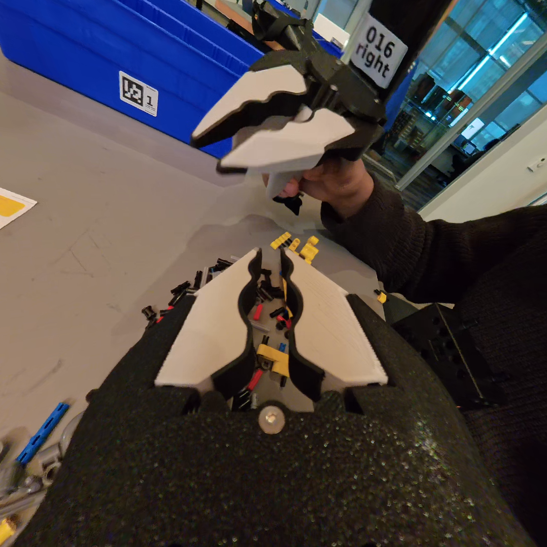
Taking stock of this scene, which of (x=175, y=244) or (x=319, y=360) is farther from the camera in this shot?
(x=175, y=244)

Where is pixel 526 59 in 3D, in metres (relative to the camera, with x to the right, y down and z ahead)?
(2.665, -2.253, 2.421)

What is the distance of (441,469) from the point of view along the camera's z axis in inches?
1.79

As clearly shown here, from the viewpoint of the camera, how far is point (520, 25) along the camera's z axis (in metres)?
3.75

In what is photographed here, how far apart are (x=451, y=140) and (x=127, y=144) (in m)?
4.05

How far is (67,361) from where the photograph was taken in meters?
0.13

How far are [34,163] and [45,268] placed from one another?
10.9 centimetres

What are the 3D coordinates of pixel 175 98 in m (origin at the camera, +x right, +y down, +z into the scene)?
(-0.114, -0.204, 0.268)

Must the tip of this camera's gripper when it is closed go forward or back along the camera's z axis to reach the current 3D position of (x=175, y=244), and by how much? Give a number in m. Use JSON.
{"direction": "forward", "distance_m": 0.058}

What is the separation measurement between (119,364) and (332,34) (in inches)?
105.42

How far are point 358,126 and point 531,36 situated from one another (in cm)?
652.1

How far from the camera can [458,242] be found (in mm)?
287

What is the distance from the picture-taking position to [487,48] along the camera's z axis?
403.6 cm

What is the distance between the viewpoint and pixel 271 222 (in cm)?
29.9

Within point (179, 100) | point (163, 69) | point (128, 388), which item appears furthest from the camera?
point (179, 100)

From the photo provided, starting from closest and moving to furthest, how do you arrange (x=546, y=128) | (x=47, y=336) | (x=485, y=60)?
(x=47, y=336) → (x=546, y=128) → (x=485, y=60)

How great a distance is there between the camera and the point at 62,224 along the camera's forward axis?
17.5 cm

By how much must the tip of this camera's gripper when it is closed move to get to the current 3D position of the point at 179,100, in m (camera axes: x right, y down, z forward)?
(-0.110, -0.189, 0.116)

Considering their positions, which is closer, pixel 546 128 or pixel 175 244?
pixel 175 244

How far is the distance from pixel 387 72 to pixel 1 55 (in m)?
0.40

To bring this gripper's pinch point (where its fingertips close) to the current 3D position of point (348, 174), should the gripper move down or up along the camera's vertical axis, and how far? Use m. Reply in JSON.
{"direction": "up", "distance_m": 0.080}

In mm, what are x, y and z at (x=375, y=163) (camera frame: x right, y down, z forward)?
(1675, -1807, 3786)

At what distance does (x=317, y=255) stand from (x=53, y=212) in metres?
0.26

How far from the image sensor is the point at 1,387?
0.375 feet

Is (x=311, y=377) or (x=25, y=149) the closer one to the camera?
(x=311, y=377)

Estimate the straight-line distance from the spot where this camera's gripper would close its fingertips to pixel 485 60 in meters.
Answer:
6.63

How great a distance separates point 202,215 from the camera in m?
0.25
